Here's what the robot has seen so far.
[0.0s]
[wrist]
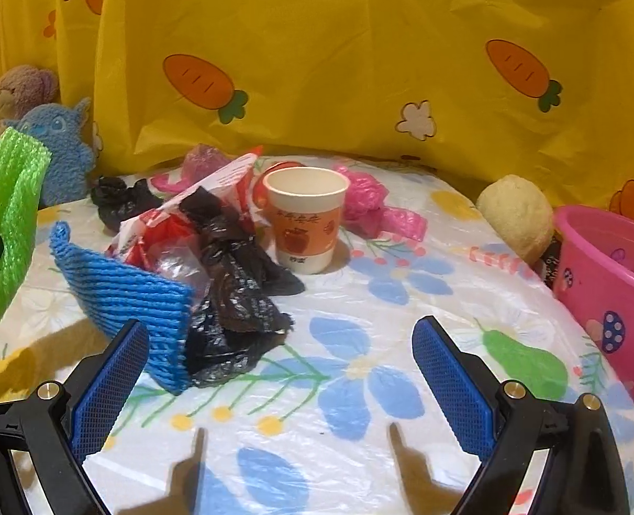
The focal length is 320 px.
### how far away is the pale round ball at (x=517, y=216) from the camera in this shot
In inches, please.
15.8 inches

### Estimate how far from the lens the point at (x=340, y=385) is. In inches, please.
7.5 inches

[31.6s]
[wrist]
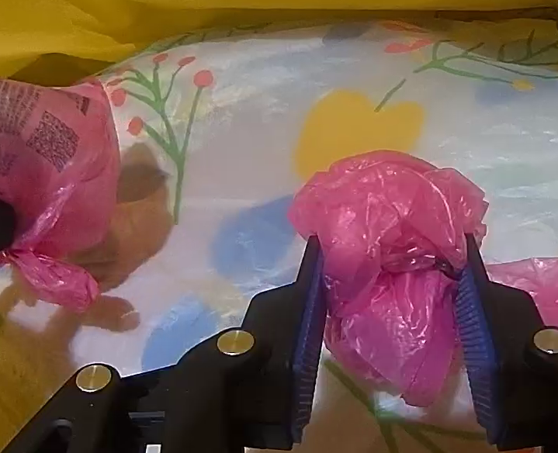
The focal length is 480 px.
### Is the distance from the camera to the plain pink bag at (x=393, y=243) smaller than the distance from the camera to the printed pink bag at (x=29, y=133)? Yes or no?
yes

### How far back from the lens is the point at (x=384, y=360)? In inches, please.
4.3 inches

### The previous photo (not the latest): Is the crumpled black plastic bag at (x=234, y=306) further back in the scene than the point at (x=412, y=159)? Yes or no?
no

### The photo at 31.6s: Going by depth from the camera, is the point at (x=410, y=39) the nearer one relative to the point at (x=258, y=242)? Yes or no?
no

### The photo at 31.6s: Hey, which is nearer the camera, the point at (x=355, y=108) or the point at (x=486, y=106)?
the point at (x=486, y=106)

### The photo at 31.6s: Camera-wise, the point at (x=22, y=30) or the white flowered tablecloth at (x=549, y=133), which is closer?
the white flowered tablecloth at (x=549, y=133)

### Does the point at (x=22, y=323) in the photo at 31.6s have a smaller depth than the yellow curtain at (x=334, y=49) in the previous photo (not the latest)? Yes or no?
yes

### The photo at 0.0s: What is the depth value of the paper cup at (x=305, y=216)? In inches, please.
10.0 inches

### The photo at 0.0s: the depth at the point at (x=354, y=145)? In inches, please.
19.0 inches

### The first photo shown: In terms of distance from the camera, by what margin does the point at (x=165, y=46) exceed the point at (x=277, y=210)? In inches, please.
5.8 inches

